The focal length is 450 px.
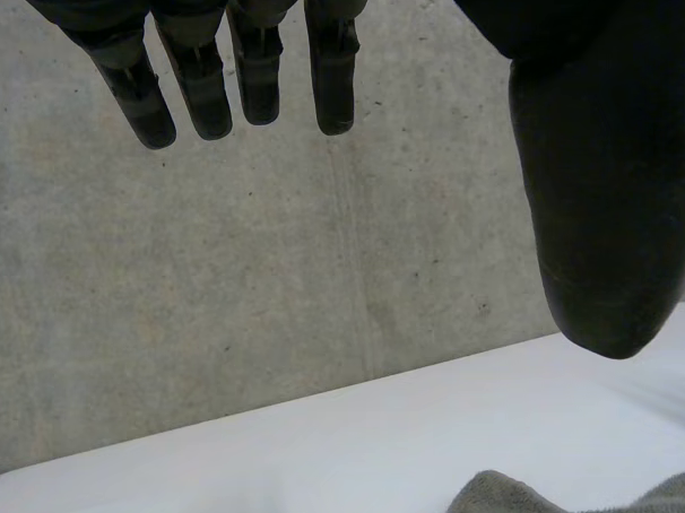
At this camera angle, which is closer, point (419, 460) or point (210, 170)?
point (419, 460)

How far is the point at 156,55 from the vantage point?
60.2 centimetres

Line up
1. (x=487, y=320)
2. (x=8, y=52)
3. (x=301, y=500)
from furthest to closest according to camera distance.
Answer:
(x=487, y=320) > (x=8, y=52) > (x=301, y=500)

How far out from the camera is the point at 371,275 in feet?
2.284

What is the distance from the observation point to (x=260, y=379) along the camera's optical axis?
0.666 metres

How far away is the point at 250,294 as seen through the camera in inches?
25.75

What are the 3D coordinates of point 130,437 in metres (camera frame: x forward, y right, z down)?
(0.627, -0.302, 0.259)

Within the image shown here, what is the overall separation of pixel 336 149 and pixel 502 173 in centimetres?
28.4

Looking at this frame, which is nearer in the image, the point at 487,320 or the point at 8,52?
the point at 8,52

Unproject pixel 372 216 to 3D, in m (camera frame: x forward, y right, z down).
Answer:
(0.690, 0.046, -0.062)

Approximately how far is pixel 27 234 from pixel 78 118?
0.168 metres

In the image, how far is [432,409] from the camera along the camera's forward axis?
0.574 meters

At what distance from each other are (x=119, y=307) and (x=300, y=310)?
0.253 m

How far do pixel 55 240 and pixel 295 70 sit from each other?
0.405 metres

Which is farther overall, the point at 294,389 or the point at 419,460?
the point at 294,389

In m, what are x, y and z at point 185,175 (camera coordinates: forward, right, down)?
(0.622, -0.219, -0.113)

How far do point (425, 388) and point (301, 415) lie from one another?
0.599ft

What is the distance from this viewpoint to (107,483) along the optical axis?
50.9cm

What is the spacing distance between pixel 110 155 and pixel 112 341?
10.10 inches

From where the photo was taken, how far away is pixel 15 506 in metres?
0.491

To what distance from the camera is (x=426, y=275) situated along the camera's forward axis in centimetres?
71.8

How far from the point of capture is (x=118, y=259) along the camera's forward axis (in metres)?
0.609

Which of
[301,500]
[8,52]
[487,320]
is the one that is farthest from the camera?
[487,320]
